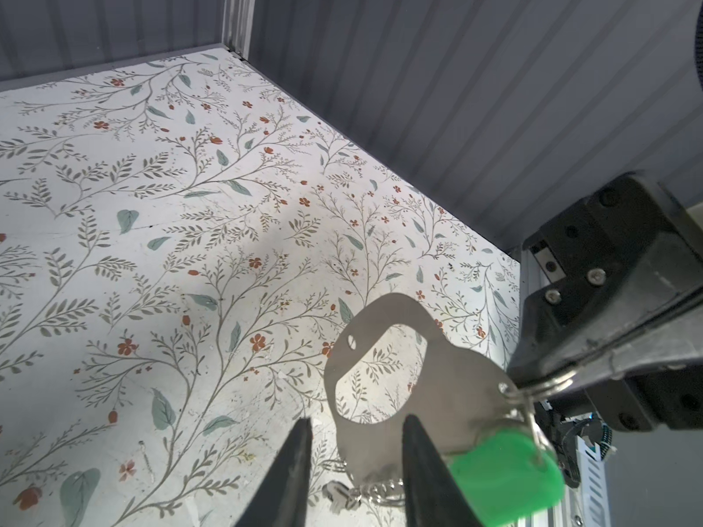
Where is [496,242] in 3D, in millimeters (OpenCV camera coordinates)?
(321, -44, 650)

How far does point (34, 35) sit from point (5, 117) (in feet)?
0.42

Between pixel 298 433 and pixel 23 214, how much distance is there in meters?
0.36

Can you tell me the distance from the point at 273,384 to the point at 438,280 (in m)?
0.28

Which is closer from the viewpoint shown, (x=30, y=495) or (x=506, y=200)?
(x=30, y=495)

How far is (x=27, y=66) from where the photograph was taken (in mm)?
378

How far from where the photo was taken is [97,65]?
44.5 centimetres

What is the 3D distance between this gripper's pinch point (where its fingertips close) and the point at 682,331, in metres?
0.11

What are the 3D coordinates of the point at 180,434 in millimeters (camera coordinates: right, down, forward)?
(-134, 126, 235)

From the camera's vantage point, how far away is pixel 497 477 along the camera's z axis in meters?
0.09

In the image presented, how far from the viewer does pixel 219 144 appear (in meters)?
0.43

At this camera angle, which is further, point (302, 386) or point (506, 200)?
point (506, 200)

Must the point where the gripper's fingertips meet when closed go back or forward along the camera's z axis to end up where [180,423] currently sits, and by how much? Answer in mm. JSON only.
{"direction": "forward", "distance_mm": 144}

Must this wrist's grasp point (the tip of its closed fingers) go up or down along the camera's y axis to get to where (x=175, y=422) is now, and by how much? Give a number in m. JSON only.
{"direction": "down", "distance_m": 0.067}

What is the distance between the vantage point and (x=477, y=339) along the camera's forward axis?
423 mm

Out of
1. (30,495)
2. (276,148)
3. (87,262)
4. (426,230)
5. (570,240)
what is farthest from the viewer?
(426,230)

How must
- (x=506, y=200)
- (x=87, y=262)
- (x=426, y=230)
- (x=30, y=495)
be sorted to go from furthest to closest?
(x=506, y=200), (x=426, y=230), (x=87, y=262), (x=30, y=495)

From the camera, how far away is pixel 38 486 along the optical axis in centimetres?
19.3

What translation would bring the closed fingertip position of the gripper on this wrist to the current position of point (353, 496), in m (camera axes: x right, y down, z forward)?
(0.001, 0.132, 0.154)

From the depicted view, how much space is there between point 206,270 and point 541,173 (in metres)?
0.57

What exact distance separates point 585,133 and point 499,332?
0.34 meters

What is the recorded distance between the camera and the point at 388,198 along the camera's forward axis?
524 mm

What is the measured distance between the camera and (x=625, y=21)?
1.291 feet

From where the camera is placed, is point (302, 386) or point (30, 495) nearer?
point (30, 495)

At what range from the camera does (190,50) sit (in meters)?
0.54

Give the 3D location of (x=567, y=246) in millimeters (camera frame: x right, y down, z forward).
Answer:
(111, -8, 151)

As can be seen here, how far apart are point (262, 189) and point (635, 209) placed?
387 millimetres
